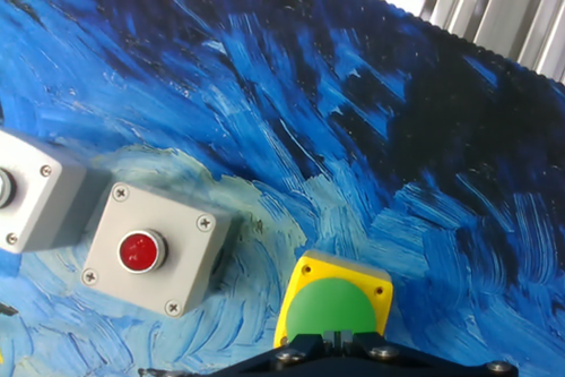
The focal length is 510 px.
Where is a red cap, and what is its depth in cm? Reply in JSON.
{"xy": [140, 251], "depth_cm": 32.9}
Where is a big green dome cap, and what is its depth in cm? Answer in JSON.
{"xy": [326, 306], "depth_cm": 33.7}
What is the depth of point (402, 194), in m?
0.421
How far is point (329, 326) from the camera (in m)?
0.336
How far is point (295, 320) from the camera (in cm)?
33.7
